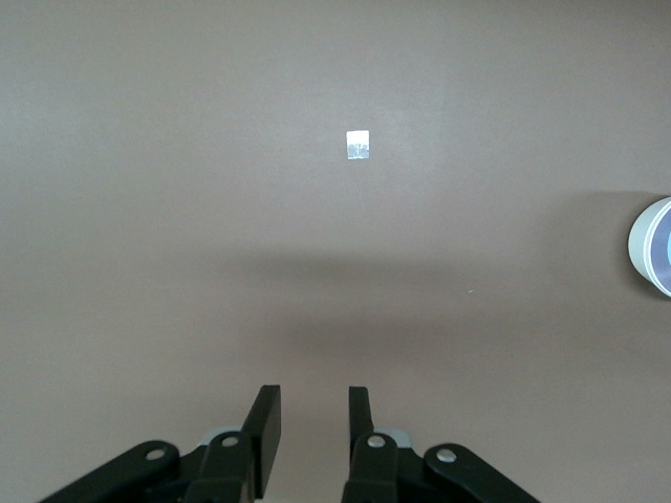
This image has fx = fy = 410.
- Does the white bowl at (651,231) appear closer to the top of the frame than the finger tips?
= yes
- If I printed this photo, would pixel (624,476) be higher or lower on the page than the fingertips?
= lower
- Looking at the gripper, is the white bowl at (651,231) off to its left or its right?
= right
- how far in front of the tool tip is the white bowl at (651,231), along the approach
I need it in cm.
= 26.8
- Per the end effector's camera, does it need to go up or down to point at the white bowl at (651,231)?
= up
